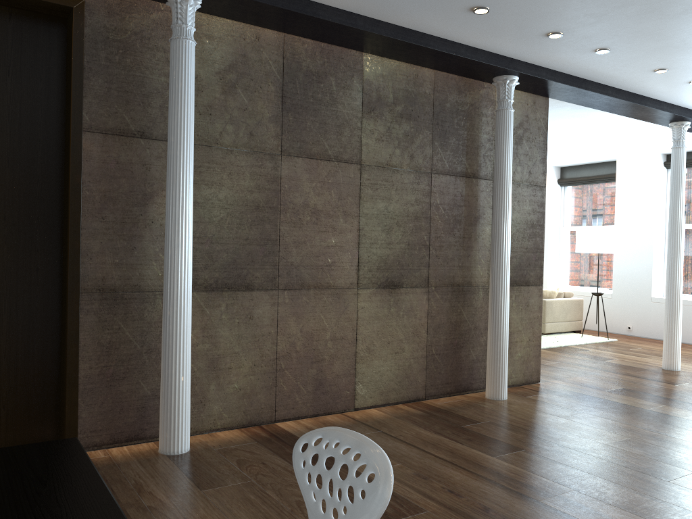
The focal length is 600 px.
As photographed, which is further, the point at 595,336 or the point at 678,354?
the point at 595,336

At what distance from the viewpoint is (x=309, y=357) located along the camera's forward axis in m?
4.64

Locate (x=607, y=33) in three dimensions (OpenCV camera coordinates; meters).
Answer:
(1.97, -1.71, 4.53)

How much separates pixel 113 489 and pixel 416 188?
3.27m

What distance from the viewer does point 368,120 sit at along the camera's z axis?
488cm

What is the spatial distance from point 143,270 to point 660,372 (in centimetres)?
585

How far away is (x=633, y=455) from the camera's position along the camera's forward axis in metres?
3.96

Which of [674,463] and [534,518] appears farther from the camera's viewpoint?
[674,463]

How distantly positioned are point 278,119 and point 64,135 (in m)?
1.45

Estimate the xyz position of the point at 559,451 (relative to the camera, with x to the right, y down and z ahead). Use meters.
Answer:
(1.42, 1.28, 4.00)

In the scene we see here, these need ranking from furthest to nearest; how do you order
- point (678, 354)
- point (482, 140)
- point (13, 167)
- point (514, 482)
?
point (678, 354) > point (482, 140) > point (13, 167) > point (514, 482)

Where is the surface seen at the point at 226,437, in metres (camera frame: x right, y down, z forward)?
(-0.83, 1.23, 4.13)

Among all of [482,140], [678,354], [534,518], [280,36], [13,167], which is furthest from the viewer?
[678,354]

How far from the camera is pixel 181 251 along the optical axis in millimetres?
3754

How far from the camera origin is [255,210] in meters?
4.35

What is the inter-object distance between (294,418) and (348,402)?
491 mm

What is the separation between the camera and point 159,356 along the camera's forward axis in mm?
4003

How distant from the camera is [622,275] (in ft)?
33.1

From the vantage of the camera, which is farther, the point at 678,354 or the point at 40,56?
the point at 678,354

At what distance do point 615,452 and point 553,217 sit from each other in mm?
7991

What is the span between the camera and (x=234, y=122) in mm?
4245

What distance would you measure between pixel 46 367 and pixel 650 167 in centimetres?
927

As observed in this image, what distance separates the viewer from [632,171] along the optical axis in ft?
32.7
